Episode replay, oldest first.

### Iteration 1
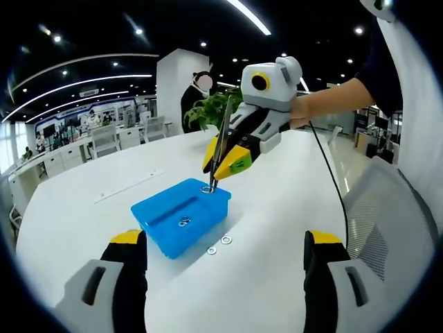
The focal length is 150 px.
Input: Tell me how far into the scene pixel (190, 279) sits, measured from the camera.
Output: 16.1 cm.

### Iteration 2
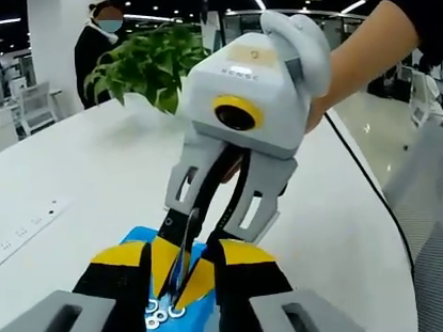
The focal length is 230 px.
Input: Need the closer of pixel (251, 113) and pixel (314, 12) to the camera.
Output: Pixel (251, 113).
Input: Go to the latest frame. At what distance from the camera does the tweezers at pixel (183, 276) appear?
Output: 14.0 cm.
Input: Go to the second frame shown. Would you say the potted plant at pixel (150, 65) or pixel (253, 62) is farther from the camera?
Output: The potted plant at pixel (150, 65).
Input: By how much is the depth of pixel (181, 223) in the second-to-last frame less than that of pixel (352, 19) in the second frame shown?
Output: 405.0 cm.
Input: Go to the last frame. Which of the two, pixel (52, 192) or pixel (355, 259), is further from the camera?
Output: Pixel (52, 192).
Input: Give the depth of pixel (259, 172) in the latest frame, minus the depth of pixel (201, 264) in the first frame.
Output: -3.6 cm.
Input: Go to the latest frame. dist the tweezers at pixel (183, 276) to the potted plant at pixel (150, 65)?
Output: 56.2 cm.
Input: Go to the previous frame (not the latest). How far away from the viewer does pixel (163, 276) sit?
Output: 15.8 cm.
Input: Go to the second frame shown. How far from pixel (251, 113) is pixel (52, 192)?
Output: 46.8 cm.
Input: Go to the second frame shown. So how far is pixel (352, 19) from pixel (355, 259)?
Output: 658.5 cm.
